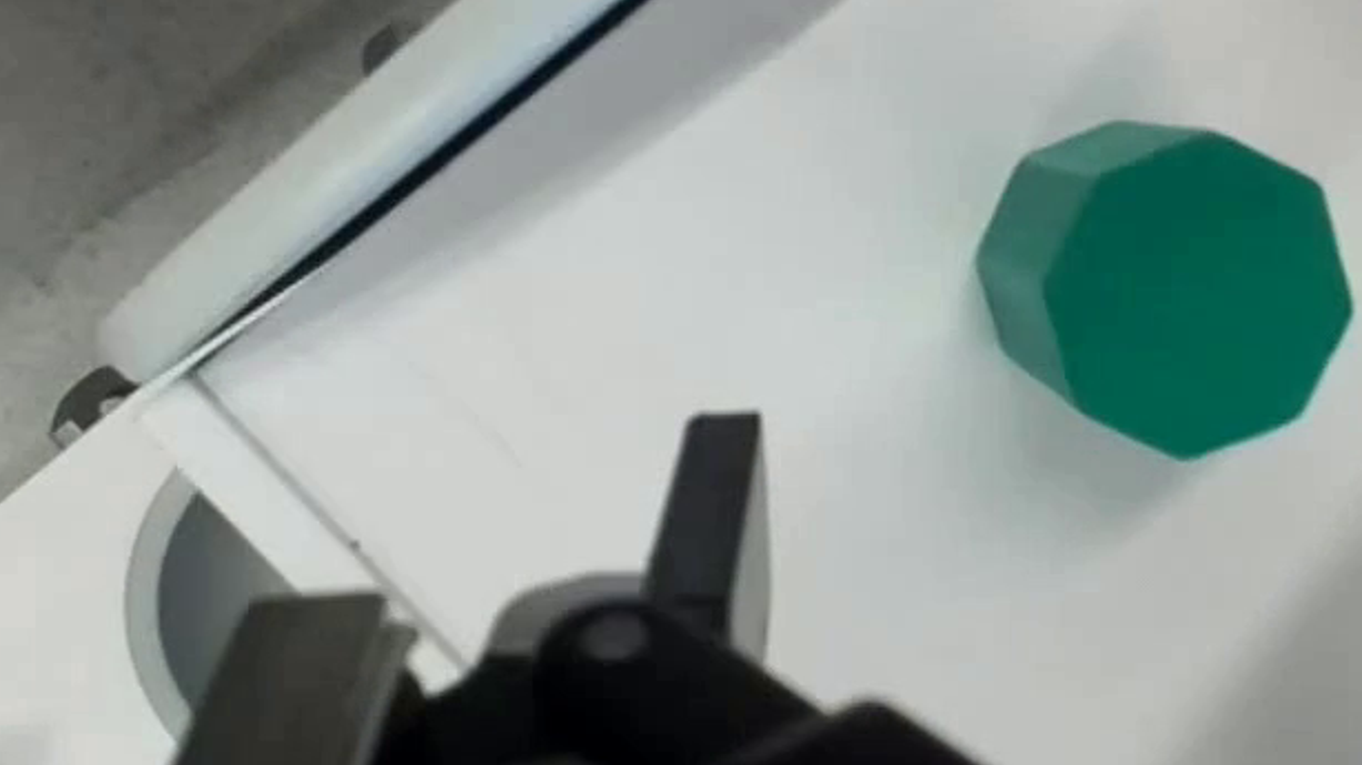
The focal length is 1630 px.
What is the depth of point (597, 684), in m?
0.108
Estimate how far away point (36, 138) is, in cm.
100.3
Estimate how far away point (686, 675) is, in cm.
10.9
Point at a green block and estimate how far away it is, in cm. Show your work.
Position in the image: (1163, 276)
Opposite edges: (1096, 417), (1234, 141)
Apparent size = sqrt((1234 - 1096)**2 + (417 - 141)**2) = 309 px
Actual size ~ 3.8 cm
Depth = focal length * actual size / apparent size = 1630 * 3.8 / 309 = 20.0 cm
